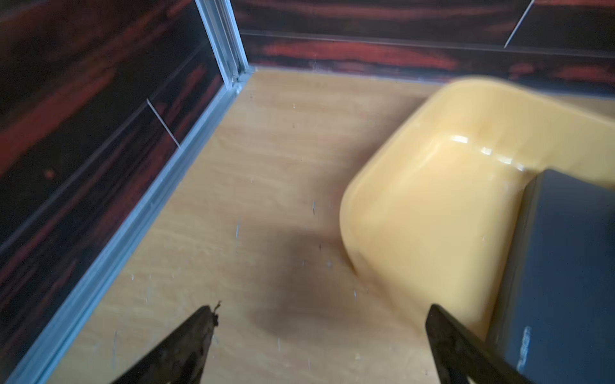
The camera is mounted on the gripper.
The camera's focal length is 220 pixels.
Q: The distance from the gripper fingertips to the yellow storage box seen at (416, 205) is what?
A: ~17.0cm.
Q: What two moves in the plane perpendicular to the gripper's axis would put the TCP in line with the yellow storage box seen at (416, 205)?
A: Right by 10.5cm, down by 2.3cm.
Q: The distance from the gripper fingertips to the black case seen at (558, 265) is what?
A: ~20.4cm.
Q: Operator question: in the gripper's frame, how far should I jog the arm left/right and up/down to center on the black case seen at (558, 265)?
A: Right by 19.1cm, down by 3.5cm.
